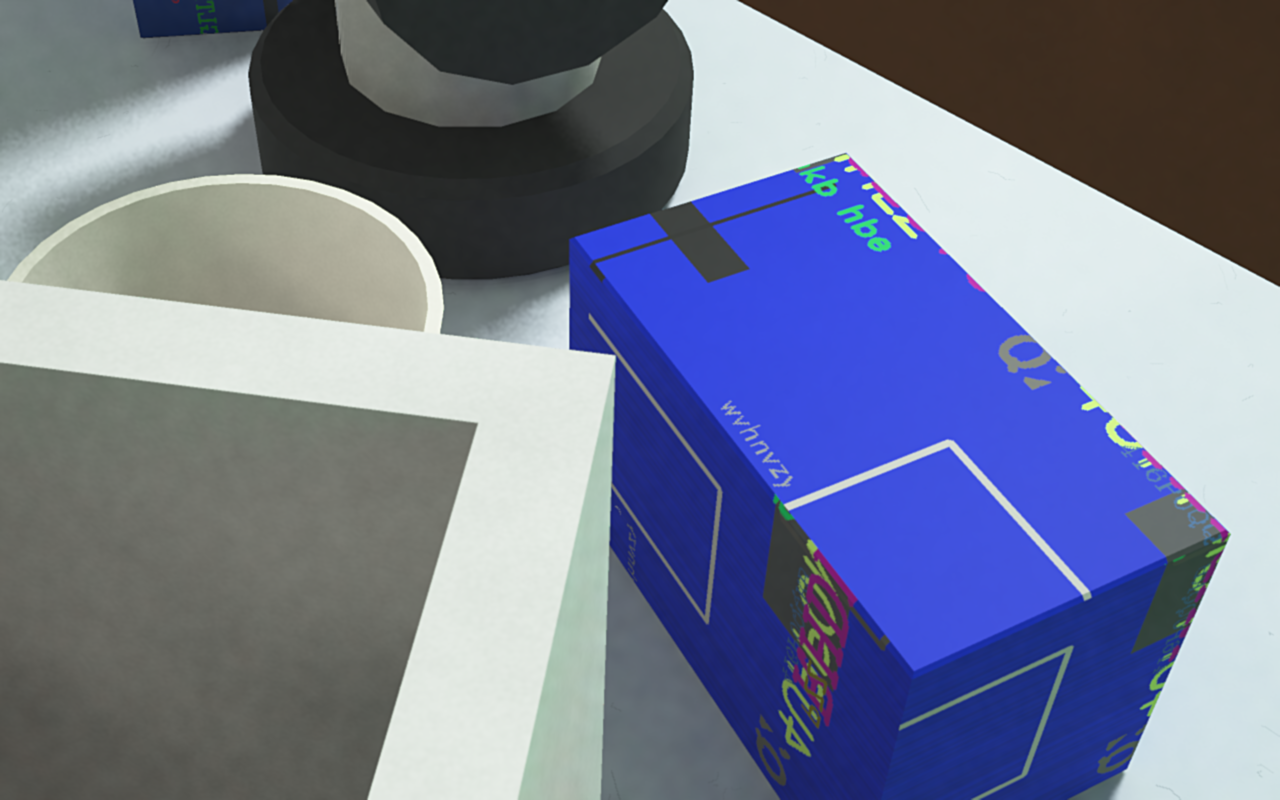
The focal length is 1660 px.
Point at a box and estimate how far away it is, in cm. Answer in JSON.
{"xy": [879, 501], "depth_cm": 30.2}
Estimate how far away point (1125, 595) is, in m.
0.30
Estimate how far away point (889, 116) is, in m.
0.52
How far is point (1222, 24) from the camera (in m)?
0.70
